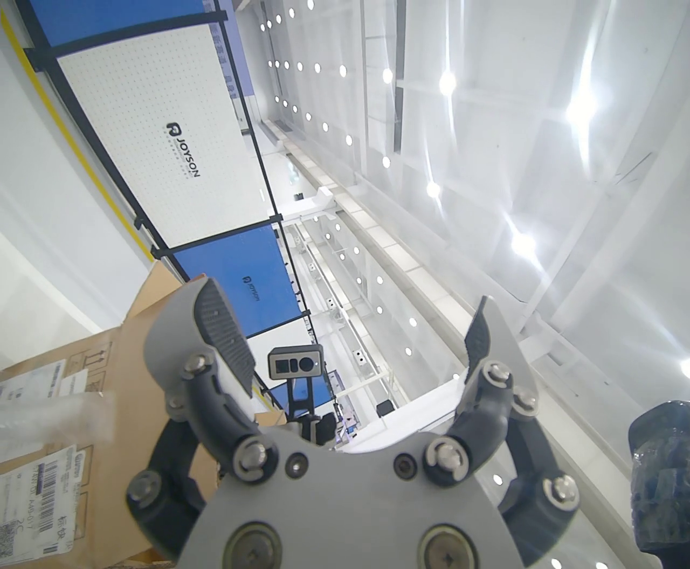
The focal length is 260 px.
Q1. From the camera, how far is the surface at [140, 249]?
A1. 2.01 metres

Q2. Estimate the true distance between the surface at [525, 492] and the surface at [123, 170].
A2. 2.60 metres

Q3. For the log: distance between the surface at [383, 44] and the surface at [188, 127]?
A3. 5.40 metres

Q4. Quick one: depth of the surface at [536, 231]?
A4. 4.15 metres

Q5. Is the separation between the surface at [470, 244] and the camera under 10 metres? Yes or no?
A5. yes

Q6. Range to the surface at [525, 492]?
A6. 0.06 metres

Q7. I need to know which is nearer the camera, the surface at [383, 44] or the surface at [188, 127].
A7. the surface at [188, 127]

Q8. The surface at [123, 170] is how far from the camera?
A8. 1.79 metres

